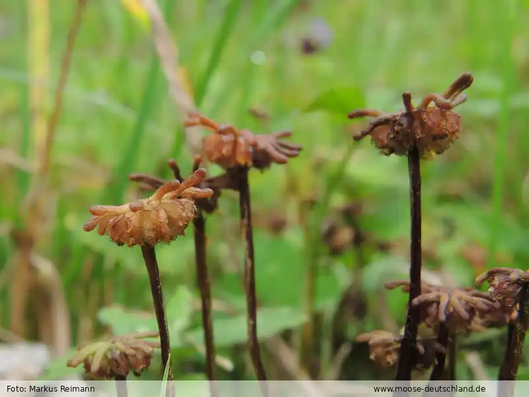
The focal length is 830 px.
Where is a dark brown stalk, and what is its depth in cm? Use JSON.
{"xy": [413, 271], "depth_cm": 5.9}
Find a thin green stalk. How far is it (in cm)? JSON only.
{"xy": [317, 253], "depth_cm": 8.9}
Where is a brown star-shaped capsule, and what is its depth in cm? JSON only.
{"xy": [151, 214], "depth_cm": 5.1}
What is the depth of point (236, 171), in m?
0.061
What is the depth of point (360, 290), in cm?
9.9
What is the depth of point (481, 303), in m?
0.056
